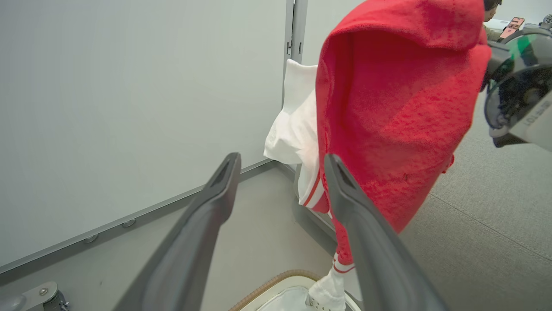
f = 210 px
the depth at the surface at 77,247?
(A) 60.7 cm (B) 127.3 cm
A

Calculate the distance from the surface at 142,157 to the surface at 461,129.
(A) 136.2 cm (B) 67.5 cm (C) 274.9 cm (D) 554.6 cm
B

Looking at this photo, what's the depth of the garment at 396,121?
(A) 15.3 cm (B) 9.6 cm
A

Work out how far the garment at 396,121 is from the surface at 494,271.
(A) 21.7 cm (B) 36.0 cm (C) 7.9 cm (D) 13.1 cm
B

